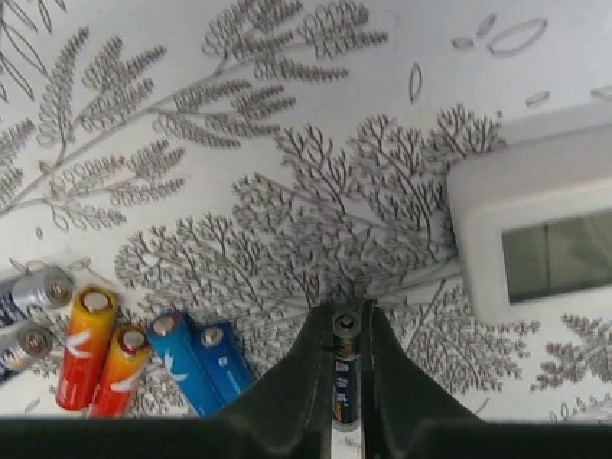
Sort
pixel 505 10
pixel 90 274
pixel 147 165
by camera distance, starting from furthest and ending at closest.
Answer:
1. pixel 90 274
2. pixel 147 165
3. pixel 505 10

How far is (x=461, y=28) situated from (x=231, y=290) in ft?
0.274

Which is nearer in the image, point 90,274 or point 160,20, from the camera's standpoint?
point 160,20

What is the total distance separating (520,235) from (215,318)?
0.083 meters

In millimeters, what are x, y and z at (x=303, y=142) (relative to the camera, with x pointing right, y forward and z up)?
(0, 121, 18)

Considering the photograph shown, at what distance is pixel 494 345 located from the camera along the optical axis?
0.516ft

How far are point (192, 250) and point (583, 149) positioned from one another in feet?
0.298

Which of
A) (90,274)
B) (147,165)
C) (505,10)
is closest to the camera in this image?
(505,10)

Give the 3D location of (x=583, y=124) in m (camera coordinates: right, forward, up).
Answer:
(0.058, 0.115, 0.022)

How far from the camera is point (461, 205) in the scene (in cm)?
11.1

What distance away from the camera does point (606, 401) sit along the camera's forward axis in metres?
0.172

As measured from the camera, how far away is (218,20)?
4.19 inches

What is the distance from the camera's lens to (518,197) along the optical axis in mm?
106

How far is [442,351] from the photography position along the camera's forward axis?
160 mm

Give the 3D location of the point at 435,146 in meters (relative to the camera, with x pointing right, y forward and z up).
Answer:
(0.028, 0.120, 0.018)

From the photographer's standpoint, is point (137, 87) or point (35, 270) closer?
point (137, 87)

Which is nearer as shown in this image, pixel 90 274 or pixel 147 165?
pixel 147 165

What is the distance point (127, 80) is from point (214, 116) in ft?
0.058

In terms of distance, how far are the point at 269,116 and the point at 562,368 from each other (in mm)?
115

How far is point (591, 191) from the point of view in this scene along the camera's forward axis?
0.339 feet

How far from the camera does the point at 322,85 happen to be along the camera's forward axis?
113 millimetres

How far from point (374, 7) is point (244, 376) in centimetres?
10.1

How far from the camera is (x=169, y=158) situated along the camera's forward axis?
0.125 meters
